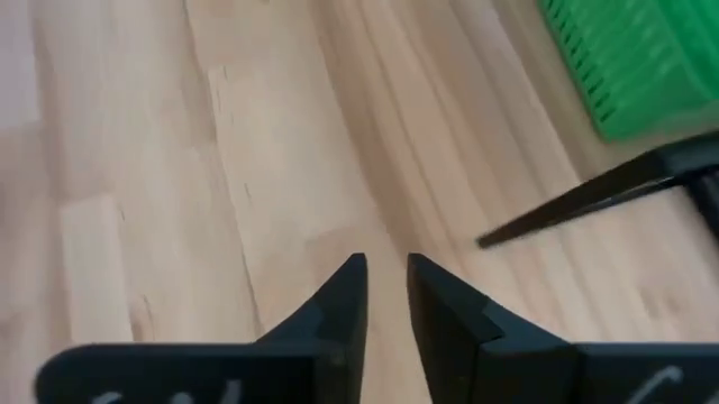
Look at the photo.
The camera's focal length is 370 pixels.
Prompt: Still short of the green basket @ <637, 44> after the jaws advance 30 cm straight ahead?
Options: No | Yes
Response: No

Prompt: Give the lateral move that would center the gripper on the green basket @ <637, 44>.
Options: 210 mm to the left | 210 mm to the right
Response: 210 mm to the right

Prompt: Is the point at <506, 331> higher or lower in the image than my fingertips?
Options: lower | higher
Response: lower

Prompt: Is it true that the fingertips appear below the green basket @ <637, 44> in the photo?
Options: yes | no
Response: yes

